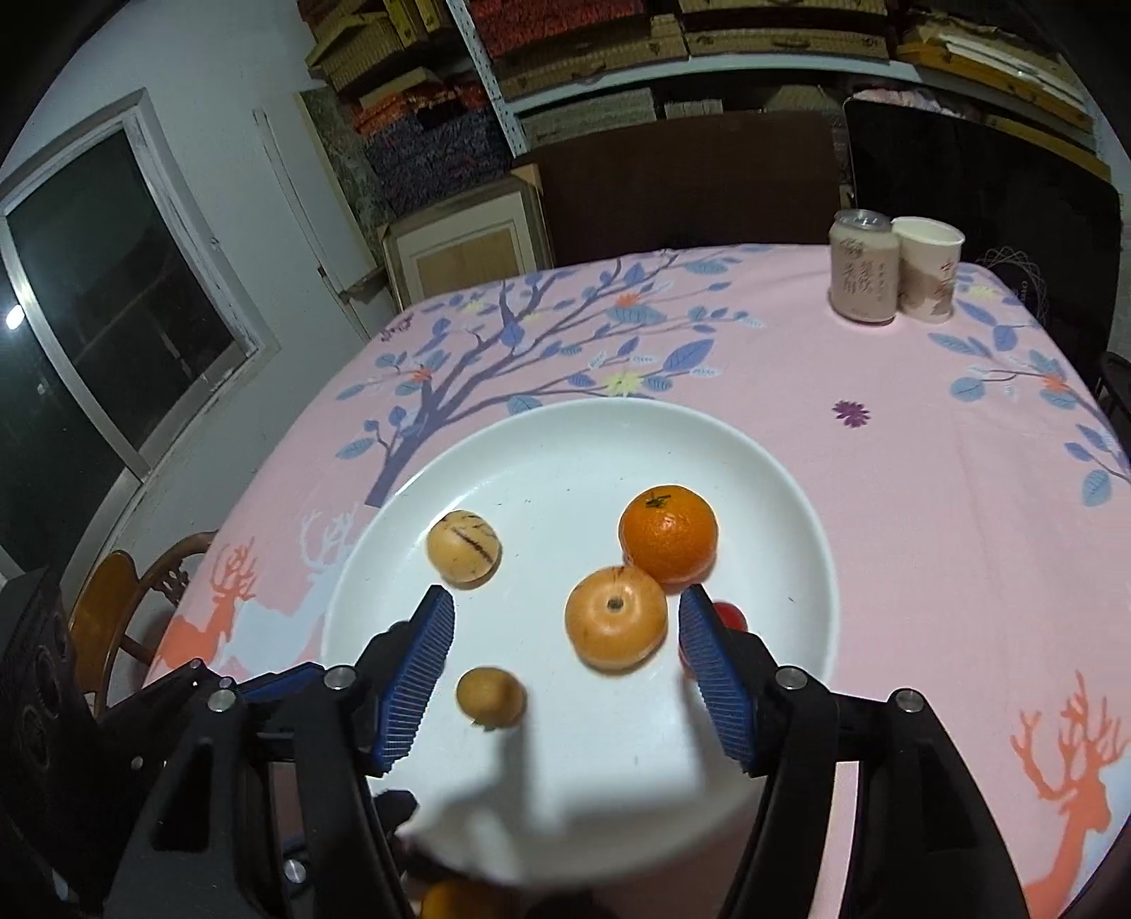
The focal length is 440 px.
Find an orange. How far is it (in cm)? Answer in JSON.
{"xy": [669, 531], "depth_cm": 18.1}
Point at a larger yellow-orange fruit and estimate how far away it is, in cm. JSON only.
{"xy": [618, 611], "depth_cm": 17.2}
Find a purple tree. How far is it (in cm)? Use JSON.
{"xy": [508, 343], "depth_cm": 43.9}
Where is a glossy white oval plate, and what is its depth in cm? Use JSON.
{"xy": [614, 773], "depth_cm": 15.1}
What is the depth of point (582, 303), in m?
0.449
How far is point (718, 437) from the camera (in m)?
0.222
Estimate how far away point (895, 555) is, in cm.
17.6
